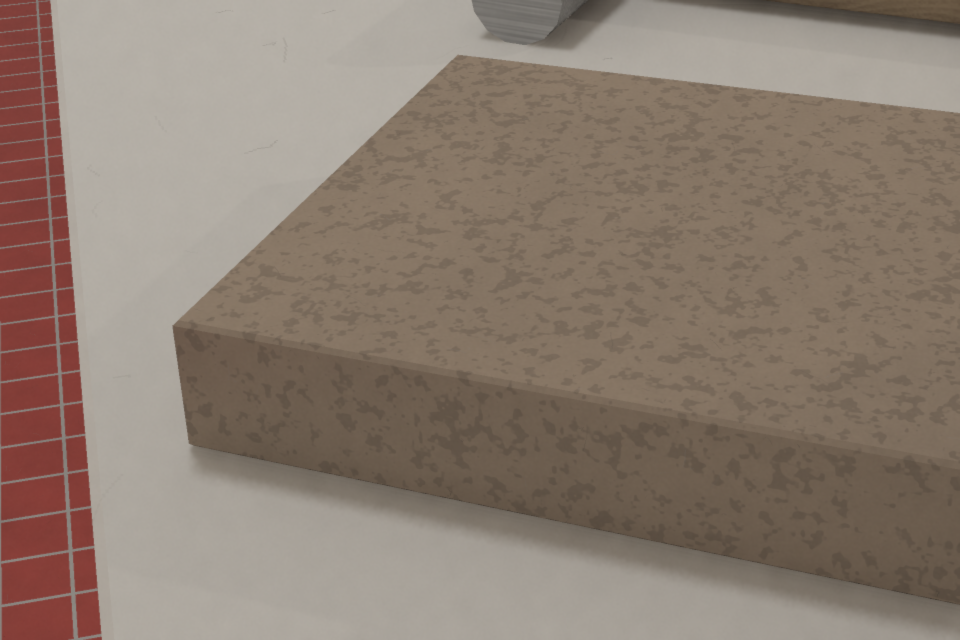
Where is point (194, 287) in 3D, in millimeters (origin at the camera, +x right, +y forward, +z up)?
(-59, 357, 7)

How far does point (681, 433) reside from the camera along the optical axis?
266 millimetres

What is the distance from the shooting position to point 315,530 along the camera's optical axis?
0.285 meters

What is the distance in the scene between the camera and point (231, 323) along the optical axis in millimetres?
293

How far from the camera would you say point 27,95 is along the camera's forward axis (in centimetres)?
210.5

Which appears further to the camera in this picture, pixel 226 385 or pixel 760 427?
pixel 226 385

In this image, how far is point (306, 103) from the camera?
0.439m

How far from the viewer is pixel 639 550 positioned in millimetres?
277

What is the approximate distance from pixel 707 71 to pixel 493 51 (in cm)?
5.8

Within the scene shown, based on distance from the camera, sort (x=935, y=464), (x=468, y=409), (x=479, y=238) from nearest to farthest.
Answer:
(x=935, y=464) → (x=468, y=409) → (x=479, y=238)

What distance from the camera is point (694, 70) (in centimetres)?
44.9

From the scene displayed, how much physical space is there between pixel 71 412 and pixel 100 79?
3.517 ft

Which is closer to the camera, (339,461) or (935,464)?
(935,464)

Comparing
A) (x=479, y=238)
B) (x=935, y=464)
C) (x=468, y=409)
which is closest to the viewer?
(x=935, y=464)

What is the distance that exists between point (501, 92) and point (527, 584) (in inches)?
5.42

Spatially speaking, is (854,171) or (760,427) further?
(854,171)

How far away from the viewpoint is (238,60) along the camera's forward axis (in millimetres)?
466

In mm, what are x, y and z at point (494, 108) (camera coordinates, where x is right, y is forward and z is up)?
(3, 368, 45)

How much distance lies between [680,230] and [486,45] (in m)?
0.167

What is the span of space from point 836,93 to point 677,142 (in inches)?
3.91

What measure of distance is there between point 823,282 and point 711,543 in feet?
0.174

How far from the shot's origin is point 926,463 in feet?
0.829

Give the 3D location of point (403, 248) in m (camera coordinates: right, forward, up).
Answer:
(-0.014, 0.314, 0.013)
